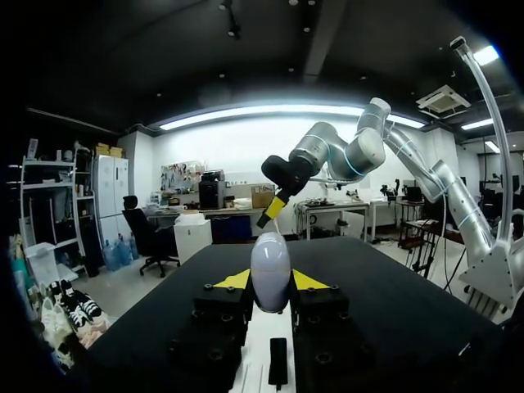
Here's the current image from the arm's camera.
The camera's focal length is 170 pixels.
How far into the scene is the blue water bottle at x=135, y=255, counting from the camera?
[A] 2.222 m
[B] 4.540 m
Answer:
[A] 2.222 m
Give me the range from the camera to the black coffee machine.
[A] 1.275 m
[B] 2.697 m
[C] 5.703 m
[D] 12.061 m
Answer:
[B] 2.697 m
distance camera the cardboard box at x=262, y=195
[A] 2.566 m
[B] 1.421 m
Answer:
[A] 2.566 m
